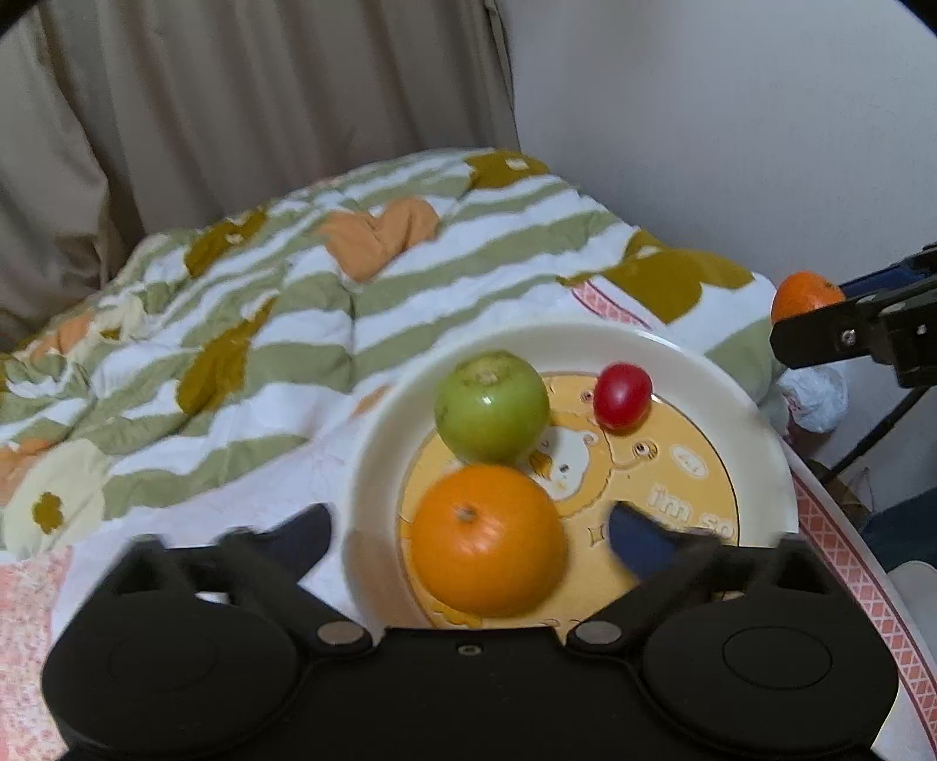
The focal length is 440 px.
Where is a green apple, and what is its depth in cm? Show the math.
Position in the image: (492, 403)
Endpoints: (452, 450), (534, 368)
Span in pixels = sqrt((534 - 452)^2 + (450 - 368)^2) = 116 px
Physical span: about 5.1 cm
Distance = focal length * physical span / span in pixels = 440 * 5.1 / 116 = 19.3 cm
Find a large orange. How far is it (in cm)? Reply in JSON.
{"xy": [486, 535], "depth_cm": 14.5}
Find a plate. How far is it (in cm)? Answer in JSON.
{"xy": [704, 460], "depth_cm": 19.8}
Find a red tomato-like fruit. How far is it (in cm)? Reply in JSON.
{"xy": [622, 387], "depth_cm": 20.6}
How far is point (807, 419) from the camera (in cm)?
54.1
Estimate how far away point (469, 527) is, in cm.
14.6
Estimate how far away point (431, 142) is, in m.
1.162
